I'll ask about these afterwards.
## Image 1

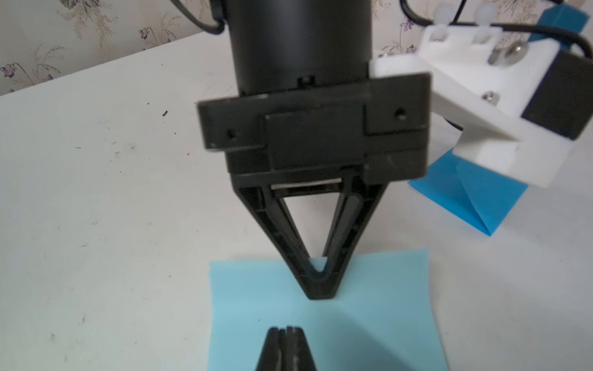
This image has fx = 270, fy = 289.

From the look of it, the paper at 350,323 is 153 mm from the camera.
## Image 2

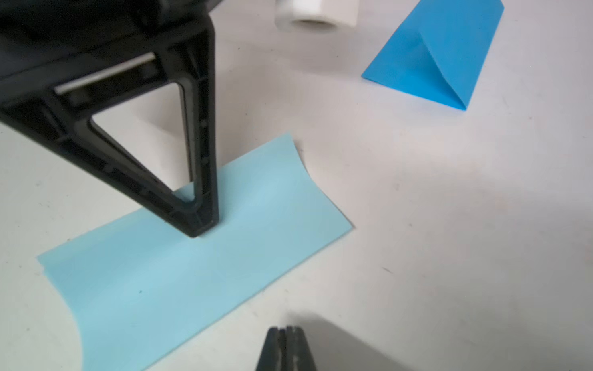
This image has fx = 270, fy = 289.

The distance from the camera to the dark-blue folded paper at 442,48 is 155 mm.
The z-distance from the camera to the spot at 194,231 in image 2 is 121 mm.
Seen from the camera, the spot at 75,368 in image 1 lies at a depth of 136 mm.
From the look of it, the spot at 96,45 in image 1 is 488 mm from the camera.
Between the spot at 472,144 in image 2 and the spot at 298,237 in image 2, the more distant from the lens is the spot at 472,144 in image 2.
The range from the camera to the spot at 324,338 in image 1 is 147 mm.
